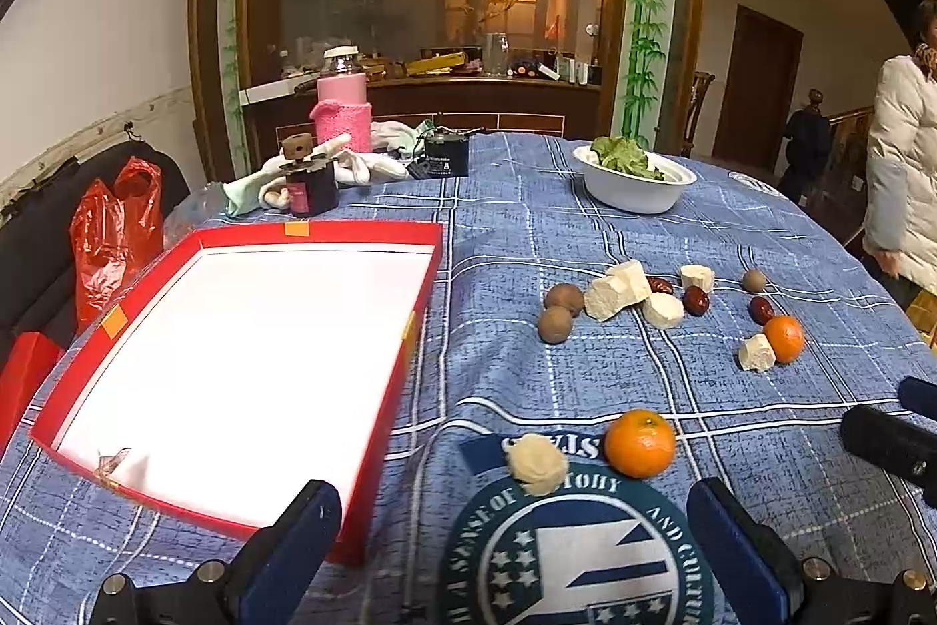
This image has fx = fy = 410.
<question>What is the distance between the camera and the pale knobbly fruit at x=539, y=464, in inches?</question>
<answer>Estimated at 6.9 inches.</answer>
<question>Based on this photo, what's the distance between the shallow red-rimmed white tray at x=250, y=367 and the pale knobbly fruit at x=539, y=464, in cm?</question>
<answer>My estimate is 18.2 centimetres.</answer>
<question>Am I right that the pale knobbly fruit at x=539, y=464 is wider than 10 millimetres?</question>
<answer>yes</answer>
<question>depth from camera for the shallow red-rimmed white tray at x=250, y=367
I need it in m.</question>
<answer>0.216 metres, roughly.</answer>
